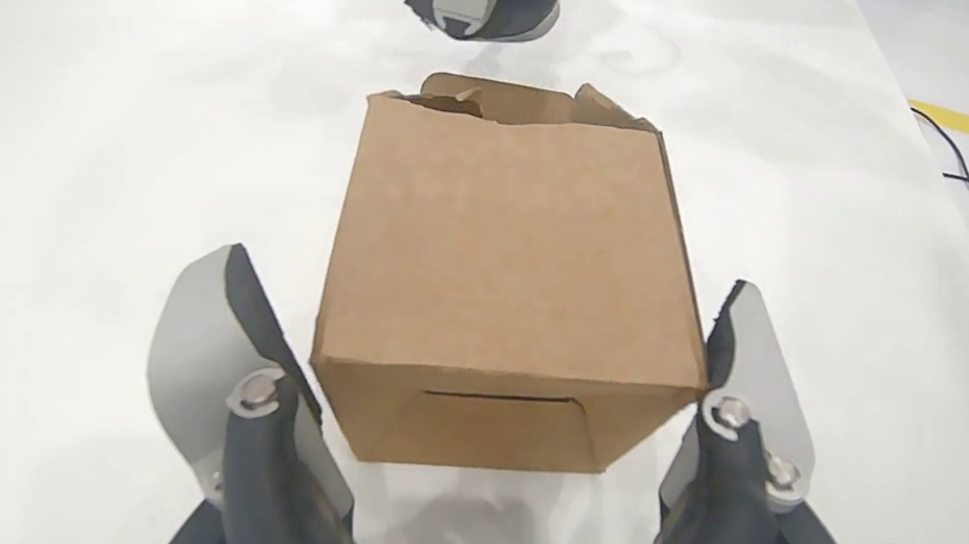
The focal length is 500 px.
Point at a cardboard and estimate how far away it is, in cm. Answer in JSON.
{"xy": [506, 310], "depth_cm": 9.7}
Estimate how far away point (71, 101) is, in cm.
22.3
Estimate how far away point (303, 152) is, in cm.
22.5
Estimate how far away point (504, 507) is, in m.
0.154
